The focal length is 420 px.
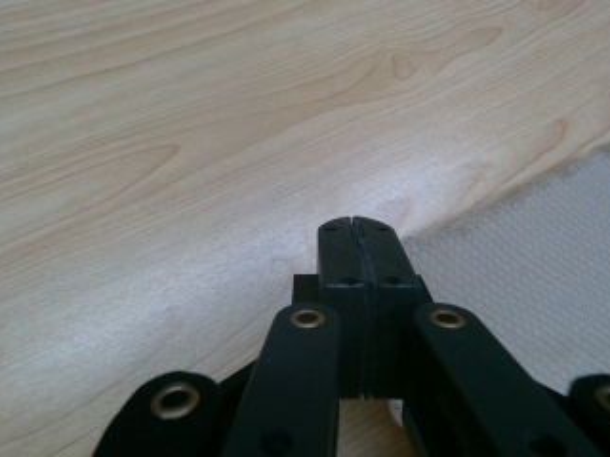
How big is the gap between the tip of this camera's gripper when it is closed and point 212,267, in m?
0.053

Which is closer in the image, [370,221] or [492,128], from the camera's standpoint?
[370,221]

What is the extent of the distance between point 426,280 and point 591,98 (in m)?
0.124

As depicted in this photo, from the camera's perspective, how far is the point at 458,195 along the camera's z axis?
0.160m

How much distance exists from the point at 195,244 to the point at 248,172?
1.37 inches

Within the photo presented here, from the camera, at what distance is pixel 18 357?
0.421 ft

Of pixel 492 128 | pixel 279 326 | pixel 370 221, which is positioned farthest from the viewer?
pixel 492 128

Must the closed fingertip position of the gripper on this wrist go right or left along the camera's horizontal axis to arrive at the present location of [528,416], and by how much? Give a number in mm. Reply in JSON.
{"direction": "right", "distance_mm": 17}

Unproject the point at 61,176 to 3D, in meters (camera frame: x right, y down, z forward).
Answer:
(-0.091, -0.020, 0.155)

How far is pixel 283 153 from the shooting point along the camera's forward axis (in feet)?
0.539

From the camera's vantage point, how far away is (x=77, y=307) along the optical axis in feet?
0.445

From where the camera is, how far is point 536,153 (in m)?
0.170

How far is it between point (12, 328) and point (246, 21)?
0.157 meters

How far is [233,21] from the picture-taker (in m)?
0.193

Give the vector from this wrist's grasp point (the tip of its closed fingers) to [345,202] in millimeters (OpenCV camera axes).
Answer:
(4, -17, 43)

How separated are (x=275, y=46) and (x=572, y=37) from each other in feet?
0.480

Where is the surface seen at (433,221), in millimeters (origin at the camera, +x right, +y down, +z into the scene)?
(48, -3, 155)

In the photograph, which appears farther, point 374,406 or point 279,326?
point 374,406

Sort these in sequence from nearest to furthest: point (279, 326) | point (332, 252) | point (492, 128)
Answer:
1. point (279, 326)
2. point (332, 252)
3. point (492, 128)

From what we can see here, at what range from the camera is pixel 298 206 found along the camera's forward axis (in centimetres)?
15.5

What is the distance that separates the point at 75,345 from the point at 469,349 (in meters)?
0.119

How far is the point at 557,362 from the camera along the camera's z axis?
12.5 centimetres

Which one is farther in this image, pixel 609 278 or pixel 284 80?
pixel 284 80

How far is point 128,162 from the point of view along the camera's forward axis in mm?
159

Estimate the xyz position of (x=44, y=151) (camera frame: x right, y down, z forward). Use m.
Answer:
(-0.100, -0.030, 0.159)

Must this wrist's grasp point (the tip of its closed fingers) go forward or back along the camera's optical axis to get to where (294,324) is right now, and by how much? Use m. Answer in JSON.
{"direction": "back", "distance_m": 0.040}

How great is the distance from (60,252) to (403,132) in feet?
0.449
